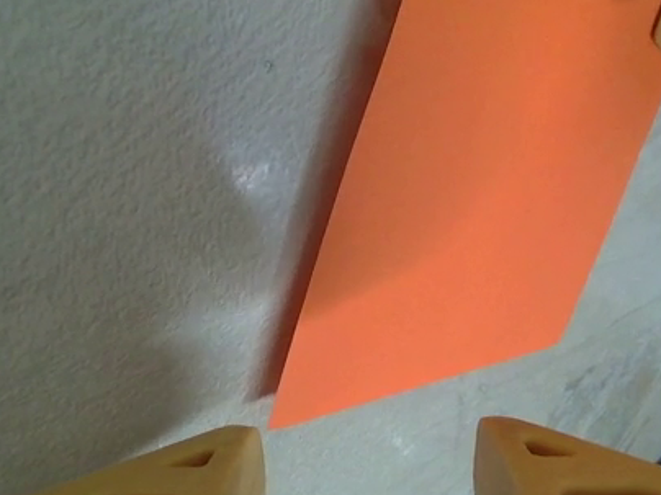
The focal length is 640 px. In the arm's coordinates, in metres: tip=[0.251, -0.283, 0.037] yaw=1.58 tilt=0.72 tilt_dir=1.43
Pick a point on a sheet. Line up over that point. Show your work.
Sheet: at (511, 121)
Spot straight below the gripper: (280, 367)
Error right in the picture ≈ 0.051 m
Error up in the picture ≈ 0.032 m
Picture right, in the arm's axes = (cos(yaw), sin(yaw)) = (cos(1.58), sin(1.58)) = (-0.009, 1.000)
Picture up, in the arm's axes = (-sin(yaw), cos(yaw)) = (-1.000, -0.009)
Move = error right * picture right + error up * picture up = 0.051 * (-0.009, 1.000) + 0.032 * (-1.000, -0.009) = (-0.032, 0.051) m
New position = tip + move = (0.251, -0.283) + (-0.032, 0.051) = (0.219, -0.232) m
Distance to move = sqrt((-0.032)^2 + 0.051^2) = 0.060 m
Lined up before the move (within 0.02 m)? 0.060 >= 0.02, so no
